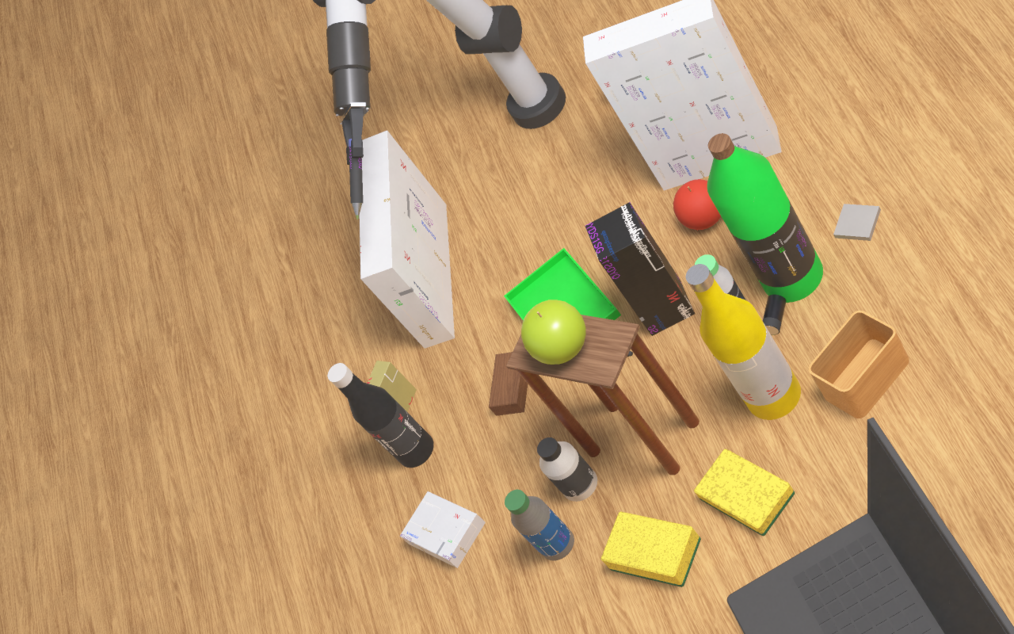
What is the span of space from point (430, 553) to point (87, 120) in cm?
138.7

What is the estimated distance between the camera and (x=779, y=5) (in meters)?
2.563

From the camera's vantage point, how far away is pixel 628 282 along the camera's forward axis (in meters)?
2.226

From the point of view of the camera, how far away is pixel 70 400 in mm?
2797

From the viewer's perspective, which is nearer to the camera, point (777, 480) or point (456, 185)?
point (777, 480)

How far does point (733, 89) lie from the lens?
2290 millimetres

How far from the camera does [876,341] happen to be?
215.6 cm

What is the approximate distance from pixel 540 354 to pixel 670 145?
20.35 inches

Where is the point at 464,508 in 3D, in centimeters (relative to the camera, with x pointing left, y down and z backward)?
(5.9, 26.8, -227.3)

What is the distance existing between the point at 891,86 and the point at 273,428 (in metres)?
1.075

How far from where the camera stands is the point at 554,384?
235.7 centimetres

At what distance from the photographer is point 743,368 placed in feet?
6.769

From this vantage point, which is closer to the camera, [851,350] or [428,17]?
[851,350]

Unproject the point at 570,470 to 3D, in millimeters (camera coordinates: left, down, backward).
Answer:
(-85, 205, -2174)

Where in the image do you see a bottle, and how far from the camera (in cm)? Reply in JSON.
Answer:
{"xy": [539, 525], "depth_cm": 212.5}

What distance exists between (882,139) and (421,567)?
89.7 cm

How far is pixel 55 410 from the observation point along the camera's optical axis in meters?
2.800

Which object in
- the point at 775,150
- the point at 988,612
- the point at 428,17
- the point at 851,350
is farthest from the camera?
the point at 428,17

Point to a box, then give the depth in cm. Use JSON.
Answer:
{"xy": [405, 242], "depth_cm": 242.1}
